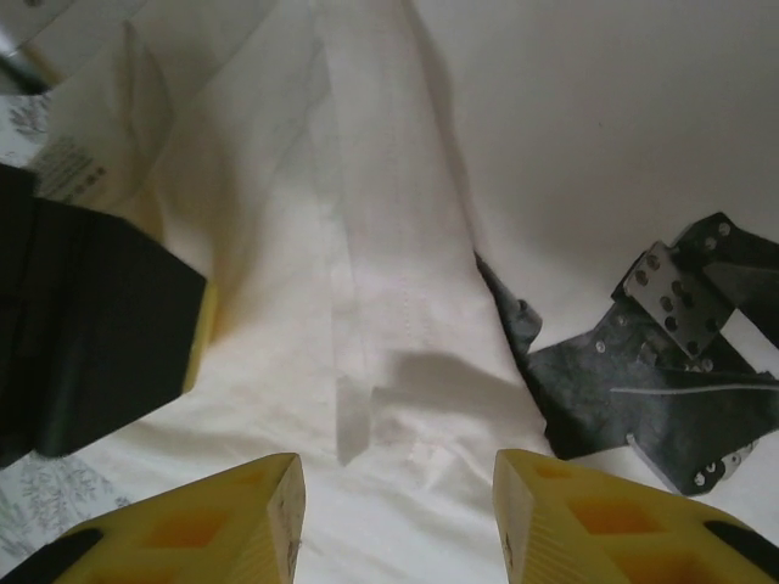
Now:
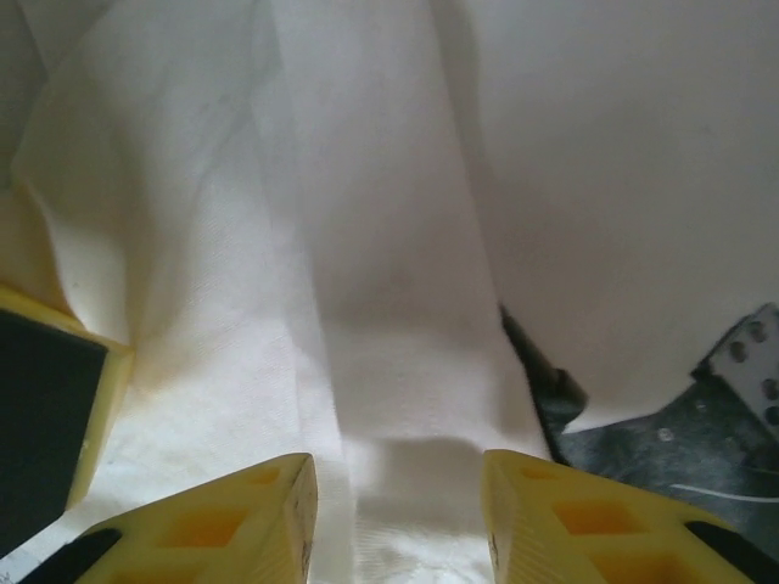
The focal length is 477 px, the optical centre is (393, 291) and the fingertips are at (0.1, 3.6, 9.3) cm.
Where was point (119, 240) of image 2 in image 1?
[213, 224]
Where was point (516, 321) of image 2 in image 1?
[487, 265]
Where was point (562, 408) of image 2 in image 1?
[525, 331]
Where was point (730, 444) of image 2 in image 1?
[645, 349]
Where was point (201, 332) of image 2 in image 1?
[265, 286]
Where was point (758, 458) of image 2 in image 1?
[665, 358]
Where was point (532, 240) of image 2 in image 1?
[494, 203]
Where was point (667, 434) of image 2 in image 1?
[601, 347]
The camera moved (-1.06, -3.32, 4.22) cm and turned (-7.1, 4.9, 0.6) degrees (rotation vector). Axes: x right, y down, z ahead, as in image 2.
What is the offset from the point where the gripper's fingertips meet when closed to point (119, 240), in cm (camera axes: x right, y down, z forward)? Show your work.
In image 1: (213, 224)
Lens distortion: small
Without the rotation = (213, 224) rotated by (7.1, -4.9, -0.6) degrees = (158, 161)
Parallax in y = 161 - 240 = -79 px
Pixels from centre = 161 - 291 = -130 px
Depth = (focal length * move down - pixels from centre * move ahead) / parallax = (477 * (-3.32) - (-130) * 4.22) / (-79) = (-1583.64 - (-548.6)) / (-79) = -1035.04 / (-79) = 13.1 cm
Right of the camera = (x - centre x) * depth / focal length = (119 - 393) * 13.1 / 477 = -7.5 cm
Down from the camera = (y - centre y) * depth / focal length = (240 - 291) * 13.1 / 477 = -1.4 cm
From the fingertips = (right, down, depth) - fingertips = (-7.5, -1.4, 13.1) - (0.1, 3.6, 9.3) = (-7.6, -5.0, 3.8) cm
Between the fingers? no
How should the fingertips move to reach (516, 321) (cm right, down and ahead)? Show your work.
In image 1: (487, 265)
Lens distortion: small
Without the rotation = (487, 265) rotated by (7.1, -4.9, -0.6) degrees = (446, 205)
Parallax in y = 205 - 321 = -116 px
Pixels from centre = 205 - 291 = -86 px
Depth = (focal length * move down - pixels from centre * move ahead) / parallax = (477 * (-3.32) - (-86) * 4.22) / (-116) = (-1583.64 - (-362.92)) / (-116) = -1220.72 / (-116) = 10.5 cm
Right of the camera = (x - centre x) * depth / focal length = (516 - 393) * 10.5 / 477 = 2.7 cm
Down from the camera = (y - centre y) * depth / focal length = (321 - 291) * 10.5 / 477 = 0.7 cm
From the fingertips = (right, down, depth) - fingertips = (2.7, 0.7, 10.5) - (0.1, 3.6, 9.3) = (2.6, -2.9, 1.2) cm
Between the fingers? no
